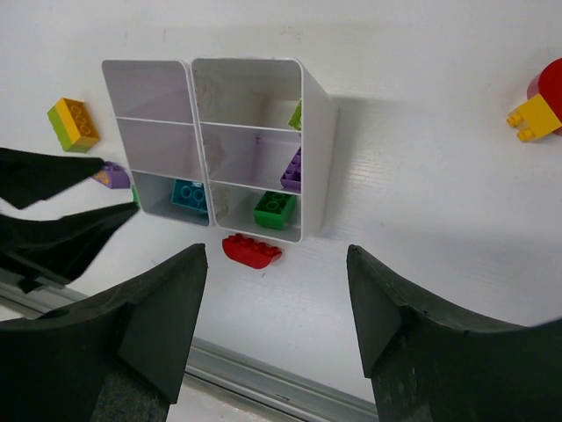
By the rule that equal-sized things look smaller with distance, which of two equal-sized objects at these positions would seem largest, the yellow brick at (x=532, y=119) or the purple brick at (x=113, y=176)?
A: the yellow brick
B: the purple brick
A

If the yellow brick at (x=532, y=119) tows the purple brick at (x=113, y=176) behind it, which way is the pair heading in the image, right or left?
A: left
B: right
B

If a photographer sorted just the purple brick at (x=113, y=176) and the yellow brick at (x=532, y=119) into near and far layers, would the purple brick at (x=113, y=176) go in the foreground or the background?
A: the foreground
B: the background
B

To make space for a caption beside the yellow brick at (x=532, y=119), away from the purple brick at (x=113, y=176), should the image be padded on the right or left edge?
A: right
B: left
A

Compared with the right side of the image, does the left side show more or less of the yellow-and-green brick at (x=74, y=124)?
A: less
B: more
B

